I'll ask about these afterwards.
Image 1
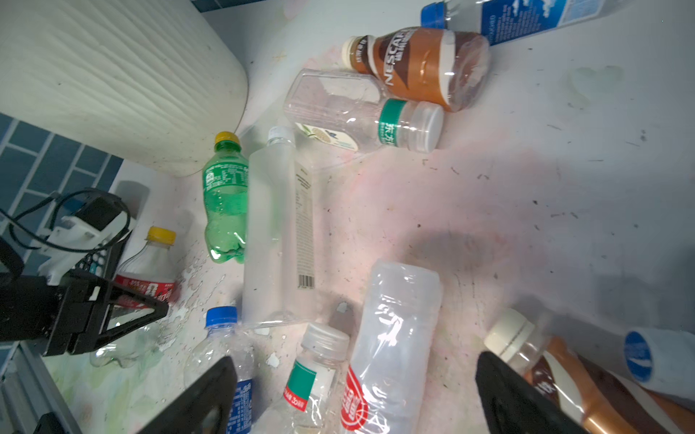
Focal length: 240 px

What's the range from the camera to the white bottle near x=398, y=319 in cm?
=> 17.0 cm
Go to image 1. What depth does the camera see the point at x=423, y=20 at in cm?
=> 24.5 cm
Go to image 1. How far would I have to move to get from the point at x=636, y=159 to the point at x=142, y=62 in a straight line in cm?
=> 46.6 cm
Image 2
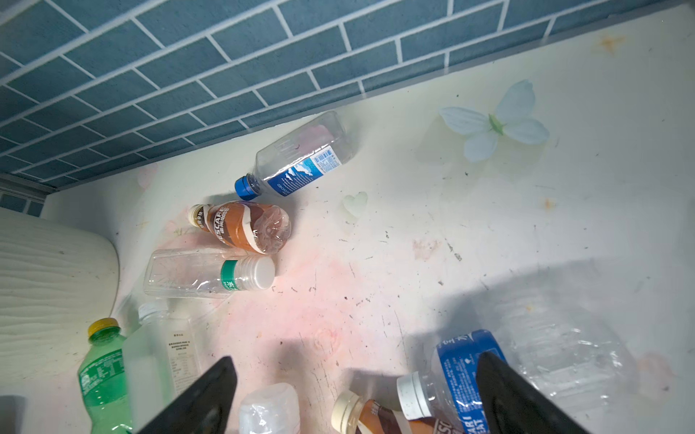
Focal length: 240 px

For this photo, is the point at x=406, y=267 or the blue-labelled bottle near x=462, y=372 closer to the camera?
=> the blue-labelled bottle near x=462, y=372
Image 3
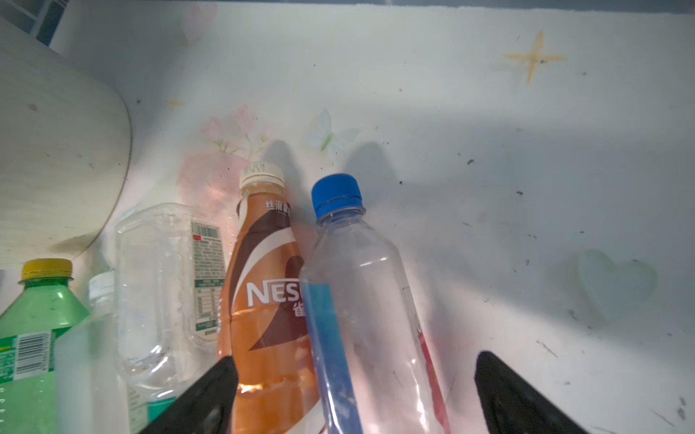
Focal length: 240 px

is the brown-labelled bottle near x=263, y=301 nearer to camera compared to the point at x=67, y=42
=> yep
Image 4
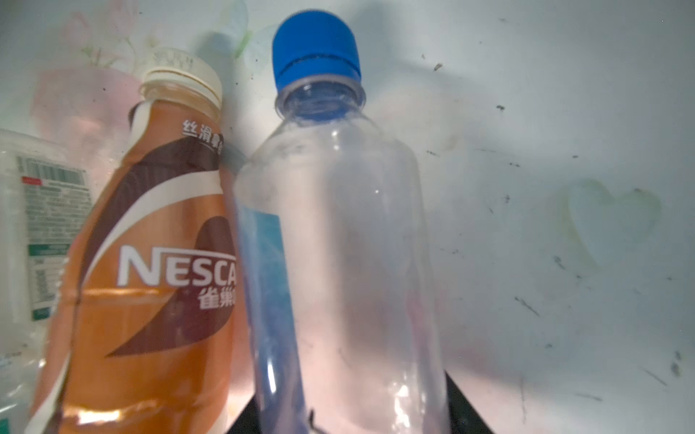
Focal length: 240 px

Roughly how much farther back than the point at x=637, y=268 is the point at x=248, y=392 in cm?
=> 3.0 cm
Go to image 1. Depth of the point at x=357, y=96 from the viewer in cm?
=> 22.8 cm
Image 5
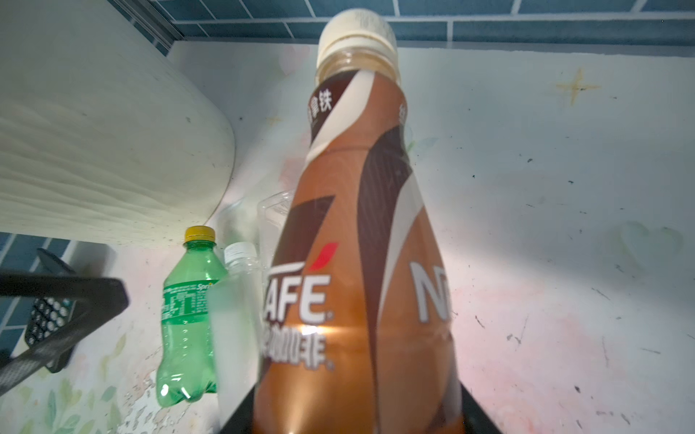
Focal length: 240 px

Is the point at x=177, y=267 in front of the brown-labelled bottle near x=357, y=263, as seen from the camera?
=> nope
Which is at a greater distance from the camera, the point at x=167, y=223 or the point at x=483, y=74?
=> the point at x=167, y=223
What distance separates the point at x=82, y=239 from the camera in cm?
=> 26.4 cm
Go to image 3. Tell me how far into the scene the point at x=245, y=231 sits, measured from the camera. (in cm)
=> 15.5 cm
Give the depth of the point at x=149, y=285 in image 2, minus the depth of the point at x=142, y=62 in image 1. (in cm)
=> 4.7 cm
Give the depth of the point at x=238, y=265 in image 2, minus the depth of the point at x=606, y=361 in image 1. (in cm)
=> 12.5 cm
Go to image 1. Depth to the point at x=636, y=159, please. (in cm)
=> 18.4 cm
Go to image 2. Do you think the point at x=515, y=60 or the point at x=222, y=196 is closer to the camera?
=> the point at x=515, y=60
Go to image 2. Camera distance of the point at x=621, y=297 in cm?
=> 21.7 cm
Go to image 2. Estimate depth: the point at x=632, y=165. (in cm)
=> 24.2 cm
